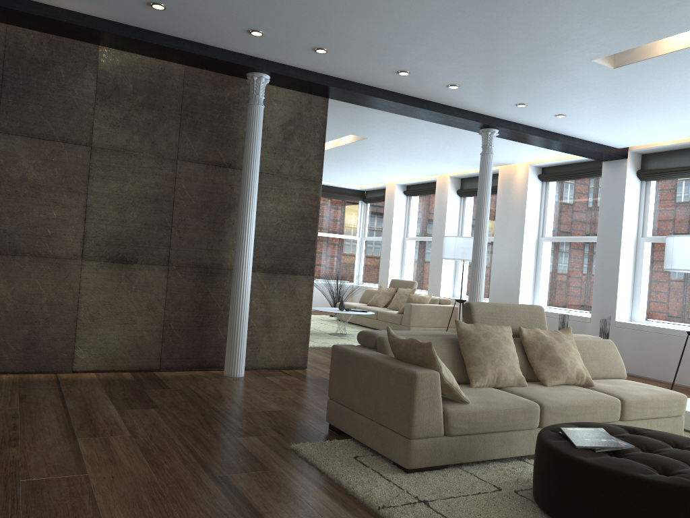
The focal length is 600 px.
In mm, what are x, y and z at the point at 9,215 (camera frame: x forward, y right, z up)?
(4992, -2806, 363)

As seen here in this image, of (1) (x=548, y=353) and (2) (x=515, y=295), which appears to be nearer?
(1) (x=548, y=353)

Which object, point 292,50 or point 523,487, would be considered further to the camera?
point 292,50

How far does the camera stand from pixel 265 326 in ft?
20.1

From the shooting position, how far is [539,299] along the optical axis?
32.0ft

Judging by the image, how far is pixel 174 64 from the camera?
18.4 ft

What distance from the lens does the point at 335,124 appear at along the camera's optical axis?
797cm

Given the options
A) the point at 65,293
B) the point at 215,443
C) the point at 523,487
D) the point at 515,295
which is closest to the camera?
the point at 523,487

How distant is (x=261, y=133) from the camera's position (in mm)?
5749

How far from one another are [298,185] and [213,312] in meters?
1.58

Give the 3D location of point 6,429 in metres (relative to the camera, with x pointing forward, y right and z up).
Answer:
(3.57, -2.02, -1.02)

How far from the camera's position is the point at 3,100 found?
4.95m

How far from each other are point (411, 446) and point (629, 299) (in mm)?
6125

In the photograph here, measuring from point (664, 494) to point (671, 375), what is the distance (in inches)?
222

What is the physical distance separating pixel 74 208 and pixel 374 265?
9.55m

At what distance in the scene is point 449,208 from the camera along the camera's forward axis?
37.8 ft

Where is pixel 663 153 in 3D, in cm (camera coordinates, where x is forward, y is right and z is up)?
(801, 427, 141)

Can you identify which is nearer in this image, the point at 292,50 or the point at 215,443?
the point at 215,443

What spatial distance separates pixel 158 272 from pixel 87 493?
120 inches

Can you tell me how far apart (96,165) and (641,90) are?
505 cm

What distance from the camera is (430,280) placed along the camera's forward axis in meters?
11.8

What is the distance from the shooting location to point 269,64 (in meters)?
5.61

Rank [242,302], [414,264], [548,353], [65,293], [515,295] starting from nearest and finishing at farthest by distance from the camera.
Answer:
[548,353], [65,293], [242,302], [515,295], [414,264]
